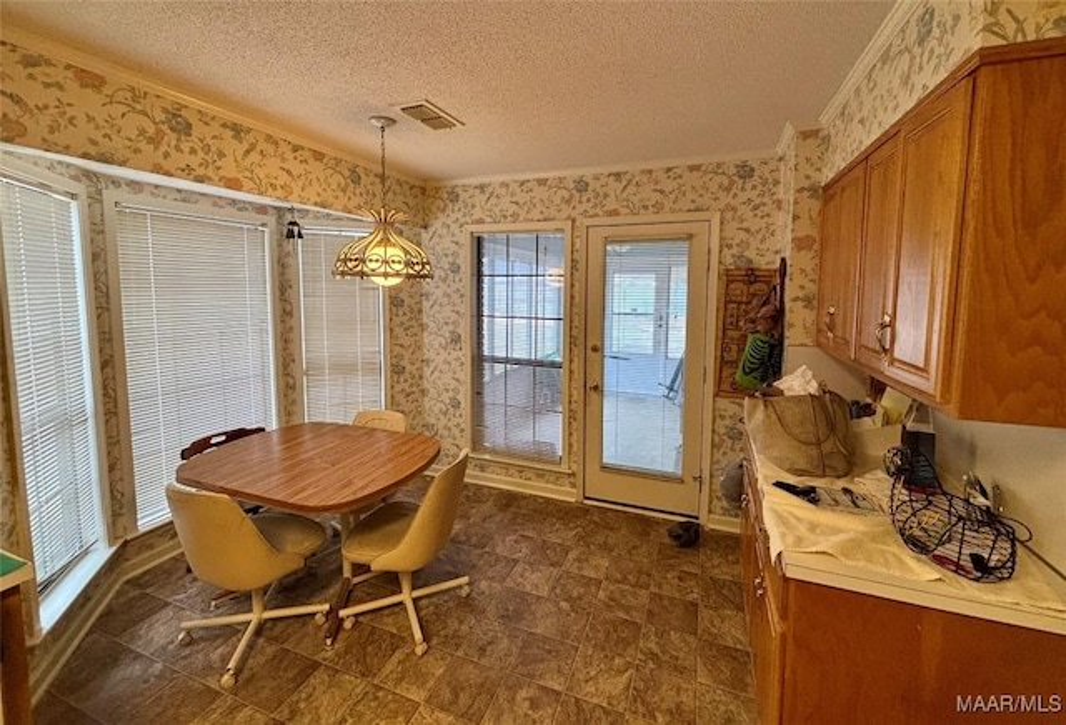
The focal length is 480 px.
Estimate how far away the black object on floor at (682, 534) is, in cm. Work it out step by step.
Endpoints: (667, 533), (701, 533)
Real size ≈ 21.8 cm
Size in the image = 701 - 667 = 34 px
Depth = focal length · real size / size in the image = 480 · 21.8 / 34 = 307.8 cm
